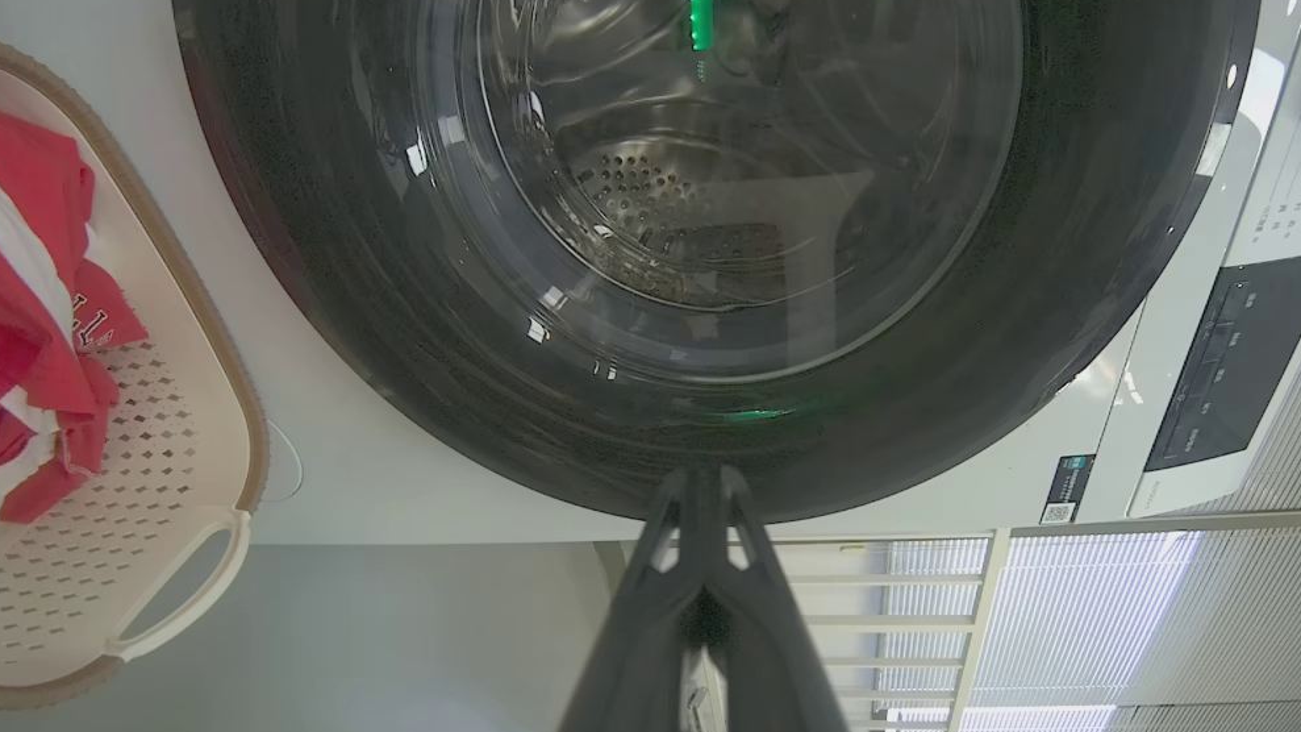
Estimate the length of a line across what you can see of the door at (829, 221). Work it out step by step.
Physical size ≈ 48.8 cm
Opposite edges: (242, 221), (1188, 221)
Size in pixels = 1188 - 242 = 946 px
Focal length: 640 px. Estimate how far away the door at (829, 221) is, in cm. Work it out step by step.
Depth = focal length * physical size / size in pixels = 640 * 48.8 / 946 = 33.0 cm
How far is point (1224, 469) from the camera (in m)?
0.471
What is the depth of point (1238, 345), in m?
0.400
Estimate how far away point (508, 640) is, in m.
1.193
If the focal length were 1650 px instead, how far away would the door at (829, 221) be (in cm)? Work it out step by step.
Depth = focal length * physical size / size in pixels = 1650 * 48.8 / 946 = 85.1 cm
